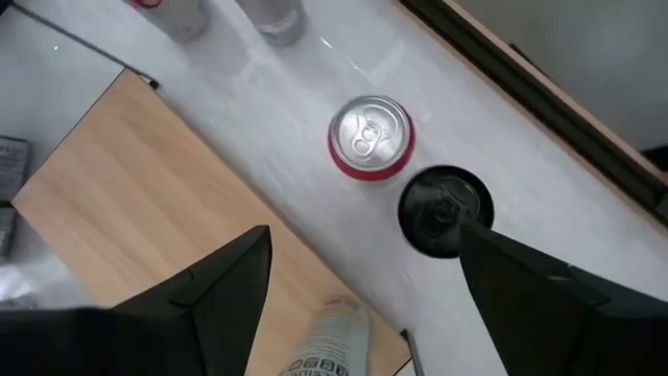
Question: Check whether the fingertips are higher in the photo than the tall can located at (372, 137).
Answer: No.

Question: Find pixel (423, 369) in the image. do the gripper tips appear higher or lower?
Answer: Higher.

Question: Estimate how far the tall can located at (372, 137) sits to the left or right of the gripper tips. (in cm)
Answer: 1.5 cm to the right.

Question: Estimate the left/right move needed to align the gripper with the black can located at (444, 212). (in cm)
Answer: 5.2 cm to the right.

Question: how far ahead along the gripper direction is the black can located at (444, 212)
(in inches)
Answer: Approx. 3.2 in.

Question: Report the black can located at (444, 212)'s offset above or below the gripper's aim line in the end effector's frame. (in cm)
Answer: 2.6 cm down.

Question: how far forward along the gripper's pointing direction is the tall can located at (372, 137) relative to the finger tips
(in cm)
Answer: Approx. 13.9 cm.

